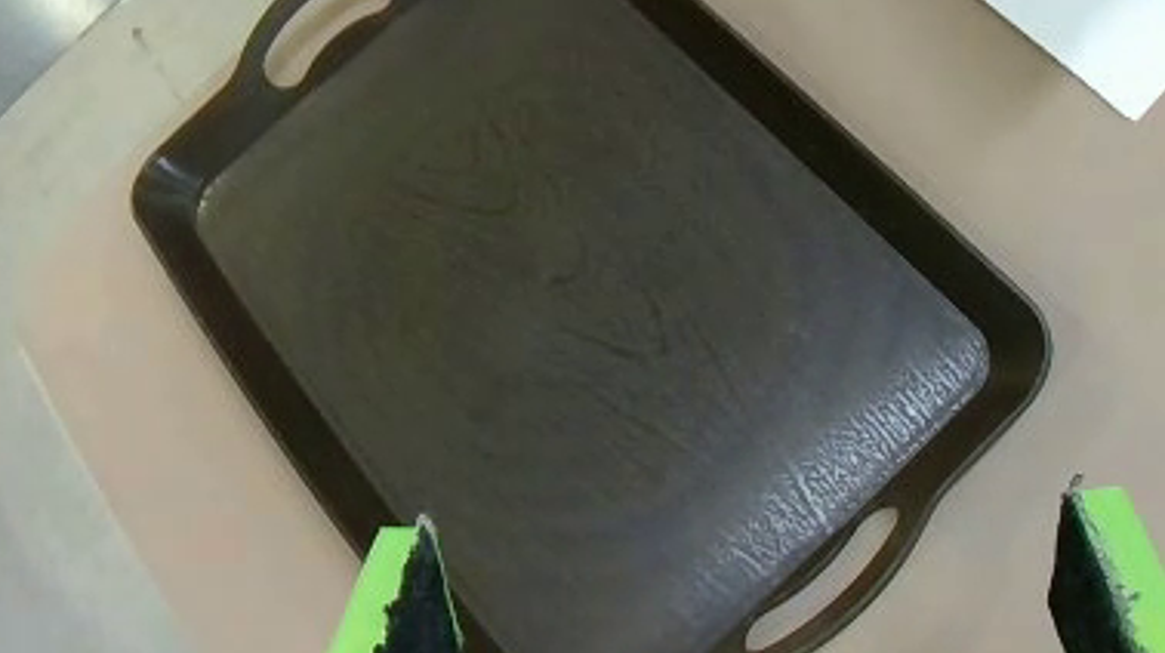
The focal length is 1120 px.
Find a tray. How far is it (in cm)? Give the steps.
Position in the image: (543, 275)
Edge pixels: (342, 532), (791, 83)
Span in the image = √((791 - 342)² + (532 - 83)²) = 635 px
Actual span ≈ 29.2 cm
Distance from the camera = focal length × actual span / span in the image = 1120 × 29.2 / 635 = 51.5 cm
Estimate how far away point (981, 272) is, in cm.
47.8
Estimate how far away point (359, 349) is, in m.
0.521
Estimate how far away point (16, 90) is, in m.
1.721
